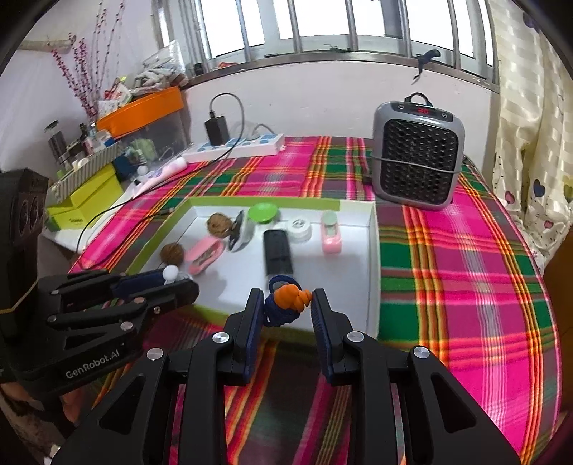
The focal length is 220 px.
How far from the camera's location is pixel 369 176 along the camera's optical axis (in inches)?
12.48

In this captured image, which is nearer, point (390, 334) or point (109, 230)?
point (390, 334)

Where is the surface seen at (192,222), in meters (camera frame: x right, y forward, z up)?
(-0.132, 0.294, 0.024)

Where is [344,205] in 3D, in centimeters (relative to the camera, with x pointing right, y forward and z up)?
(6.3, 22.8, 3.6)

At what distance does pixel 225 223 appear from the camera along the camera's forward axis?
24.8 centimetres

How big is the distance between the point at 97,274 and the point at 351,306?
0.705 feet

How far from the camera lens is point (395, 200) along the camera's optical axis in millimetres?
258

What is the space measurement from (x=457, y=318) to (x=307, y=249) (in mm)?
168

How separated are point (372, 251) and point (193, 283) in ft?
0.52

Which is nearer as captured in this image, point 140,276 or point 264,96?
point 140,276

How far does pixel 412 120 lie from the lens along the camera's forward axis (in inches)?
7.25

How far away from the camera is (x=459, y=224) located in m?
0.22

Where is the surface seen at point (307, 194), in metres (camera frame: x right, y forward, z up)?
(0.031, 0.306, 0.063)

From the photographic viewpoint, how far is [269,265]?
0.640 feet

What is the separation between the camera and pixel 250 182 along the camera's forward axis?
1.157ft

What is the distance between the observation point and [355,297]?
0.18 metres

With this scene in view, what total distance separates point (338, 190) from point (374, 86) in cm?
35.3

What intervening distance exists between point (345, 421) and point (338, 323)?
93mm

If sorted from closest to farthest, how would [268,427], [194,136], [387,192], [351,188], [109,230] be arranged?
1. [268,427]
2. [387,192]
3. [351,188]
4. [109,230]
5. [194,136]

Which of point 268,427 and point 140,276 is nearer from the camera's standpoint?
point 268,427

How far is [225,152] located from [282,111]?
214mm

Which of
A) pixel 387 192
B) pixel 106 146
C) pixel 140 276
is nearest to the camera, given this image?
pixel 140 276

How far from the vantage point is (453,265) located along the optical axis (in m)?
0.18
